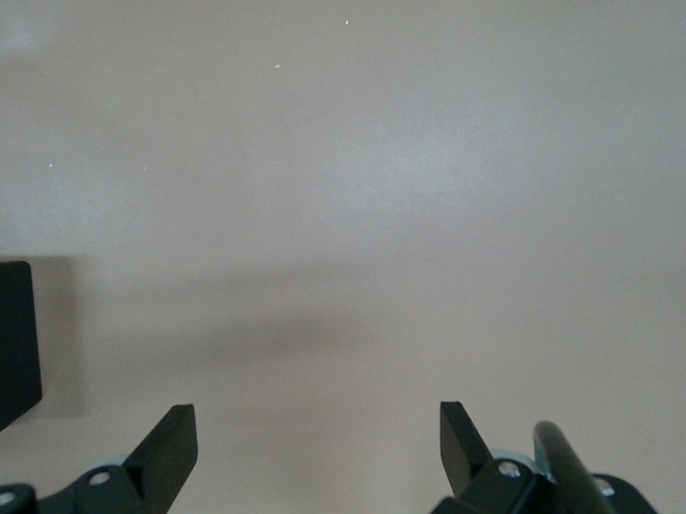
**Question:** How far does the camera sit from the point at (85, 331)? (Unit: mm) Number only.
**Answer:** 626

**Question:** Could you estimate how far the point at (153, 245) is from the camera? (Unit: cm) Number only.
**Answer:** 60.8

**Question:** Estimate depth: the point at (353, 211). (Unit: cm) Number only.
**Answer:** 59.6

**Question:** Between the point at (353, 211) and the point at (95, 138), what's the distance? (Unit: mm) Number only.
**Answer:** 384

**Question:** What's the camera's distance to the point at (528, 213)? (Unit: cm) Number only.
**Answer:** 59.1

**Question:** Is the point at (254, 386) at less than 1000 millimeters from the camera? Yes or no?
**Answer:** Yes

